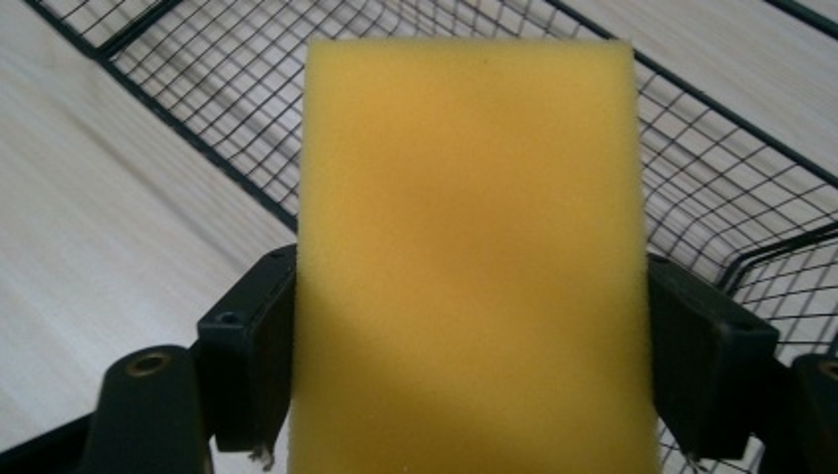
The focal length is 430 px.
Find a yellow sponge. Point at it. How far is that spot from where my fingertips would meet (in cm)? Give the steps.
Where the fingertips would meet: pixel (452, 261), depth ~ 11.2 cm
Yellow sponge: pixel (473, 364), depth ~ 7.7 cm
Forward = object depth - fingertip depth = 7.7 - 11.2 = -3.5 cm
Right of the fingertips ~ 0.1 cm
Down from the fingertips ~ 1.6 cm
Distance = sqrt(forward**2 + right**2 + down**2) = sqrt((-3.5)**2 + 0.1**2 + 1.6**2) = 3.8 cm
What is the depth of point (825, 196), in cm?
23.9
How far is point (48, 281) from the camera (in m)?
0.22
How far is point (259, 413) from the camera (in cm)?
6.8
